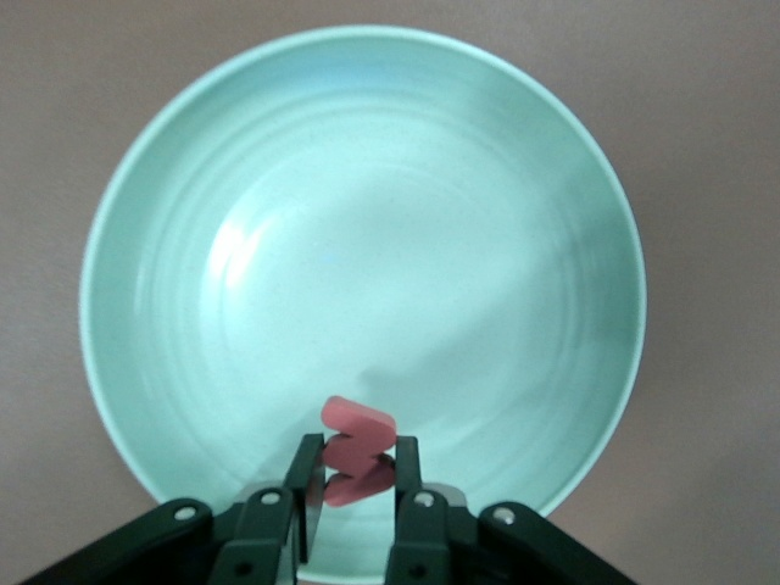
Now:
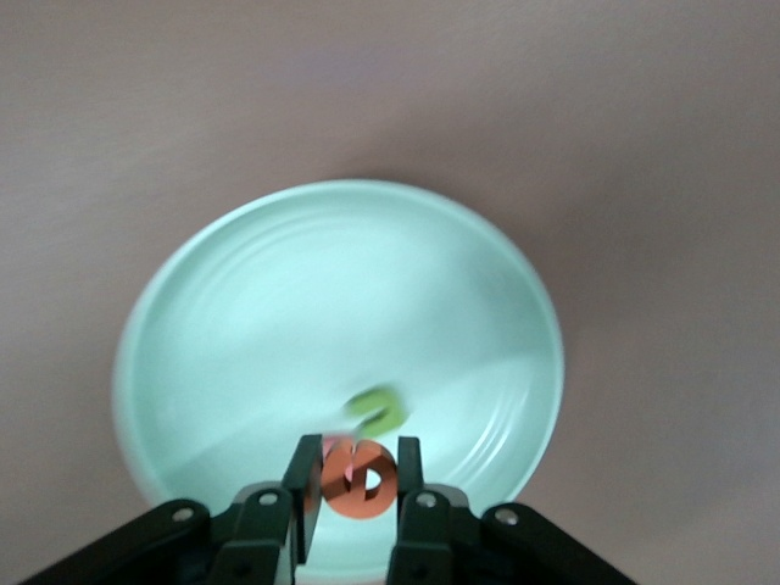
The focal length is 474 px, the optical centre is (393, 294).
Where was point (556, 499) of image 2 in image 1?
[655, 458]
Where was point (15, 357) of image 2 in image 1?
out of view
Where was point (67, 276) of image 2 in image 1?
[20, 214]
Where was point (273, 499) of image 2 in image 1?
on the gripper
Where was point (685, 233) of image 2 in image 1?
[755, 91]
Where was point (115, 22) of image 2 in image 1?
out of view
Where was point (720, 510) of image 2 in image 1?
out of view
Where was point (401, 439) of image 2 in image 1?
on the gripper
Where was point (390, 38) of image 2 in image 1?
out of view
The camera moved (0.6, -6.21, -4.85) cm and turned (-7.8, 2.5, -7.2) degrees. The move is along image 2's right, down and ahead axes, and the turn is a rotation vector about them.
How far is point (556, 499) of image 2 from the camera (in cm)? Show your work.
Match in image 1: (655, 458)
Lens distortion: small
With the camera's turn undone = (655, 458) rotated by (7.8, -2.5, 7.2) degrees = (602, 414)
Shift in y = 414 - 499 = -85 px
Pixels from centre = 414 - 294 = 120 px
Depth = (focal length · move down - pixels from centre · move ahead) / shift = (474 · (-6.21) - 120 · (-4.85)) / (-85) = (-2943.54 - (-582)) / (-85) = -2361.54 / (-85) = 27.8 cm
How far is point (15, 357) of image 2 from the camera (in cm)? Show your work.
Match in image 1: out of view, so can't triangulate
Estimated depth ≈ 21.7 cm
